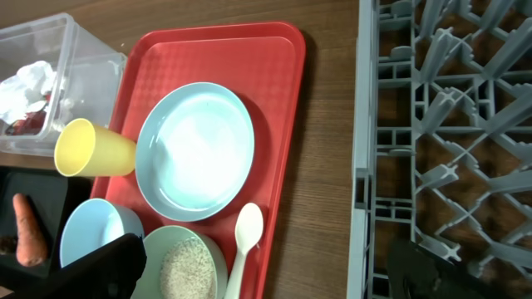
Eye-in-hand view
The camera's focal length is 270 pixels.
The cup at (95,152) width?
[A] 6.7 cm
[B] 13.3 cm

[A]

